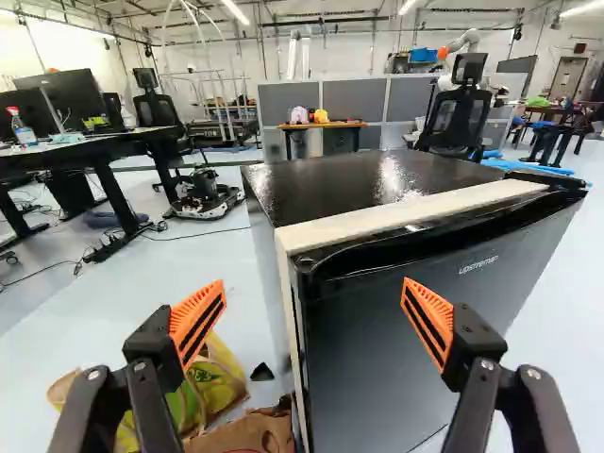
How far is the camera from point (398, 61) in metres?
2.776

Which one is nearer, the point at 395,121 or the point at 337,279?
the point at 337,279

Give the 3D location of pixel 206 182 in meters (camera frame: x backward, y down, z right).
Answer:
(-2.072, -0.499, -0.974)

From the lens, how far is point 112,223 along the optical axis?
1.995 meters

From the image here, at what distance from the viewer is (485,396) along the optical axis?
0.090 metres

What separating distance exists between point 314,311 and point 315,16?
802.8 cm

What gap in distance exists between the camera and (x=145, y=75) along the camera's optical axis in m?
1.759

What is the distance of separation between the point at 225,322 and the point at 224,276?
0.355 meters

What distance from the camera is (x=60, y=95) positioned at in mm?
1362

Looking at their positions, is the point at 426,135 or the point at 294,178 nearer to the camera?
the point at 294,178

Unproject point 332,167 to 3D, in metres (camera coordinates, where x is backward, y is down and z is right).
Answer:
(-0.445, -0.137, 0.042)

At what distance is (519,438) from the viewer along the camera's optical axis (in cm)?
8.9

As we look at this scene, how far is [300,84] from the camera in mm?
2720

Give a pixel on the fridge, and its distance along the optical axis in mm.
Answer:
[397,350], 305 mm

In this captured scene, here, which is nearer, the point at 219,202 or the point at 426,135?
the point at 426,135

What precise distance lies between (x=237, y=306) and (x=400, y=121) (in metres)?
3.038

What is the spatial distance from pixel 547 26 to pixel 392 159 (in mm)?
9583

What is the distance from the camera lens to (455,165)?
0.431 metres
